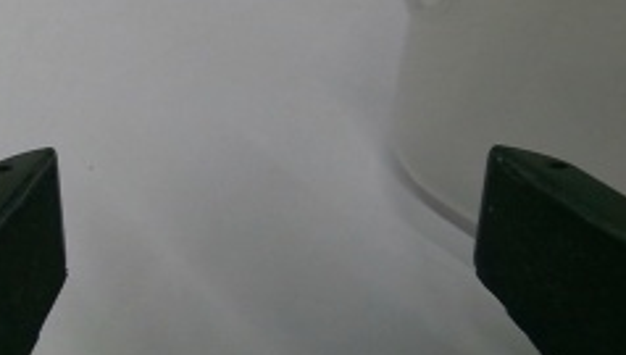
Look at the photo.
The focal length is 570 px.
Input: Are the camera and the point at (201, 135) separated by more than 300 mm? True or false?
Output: False
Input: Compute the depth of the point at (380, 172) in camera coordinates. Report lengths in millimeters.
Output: 157
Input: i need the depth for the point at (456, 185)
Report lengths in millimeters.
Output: 155
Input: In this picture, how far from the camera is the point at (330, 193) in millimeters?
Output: 150
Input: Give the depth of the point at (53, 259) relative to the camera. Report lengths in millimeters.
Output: 86
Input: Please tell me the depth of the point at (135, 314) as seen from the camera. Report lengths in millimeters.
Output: 123
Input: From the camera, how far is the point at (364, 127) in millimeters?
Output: 166
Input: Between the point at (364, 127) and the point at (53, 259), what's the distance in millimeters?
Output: 100
